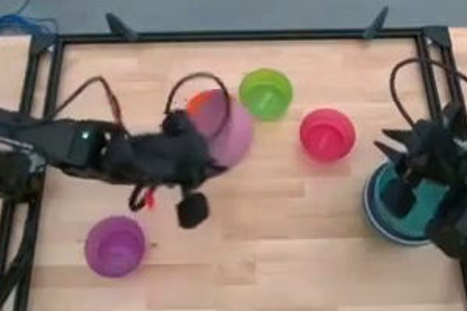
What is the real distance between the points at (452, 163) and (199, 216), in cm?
36.0
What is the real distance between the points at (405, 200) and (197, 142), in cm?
30.4
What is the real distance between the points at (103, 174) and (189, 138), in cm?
13.3
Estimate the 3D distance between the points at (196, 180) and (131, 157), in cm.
14.6
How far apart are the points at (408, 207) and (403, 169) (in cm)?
5.3
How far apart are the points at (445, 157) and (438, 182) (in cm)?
4.1
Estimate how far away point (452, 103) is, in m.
0.716
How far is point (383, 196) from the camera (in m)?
0.689
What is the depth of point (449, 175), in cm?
65.7
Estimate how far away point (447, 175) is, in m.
0.660
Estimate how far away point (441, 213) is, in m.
0.619
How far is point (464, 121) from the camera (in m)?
0.724
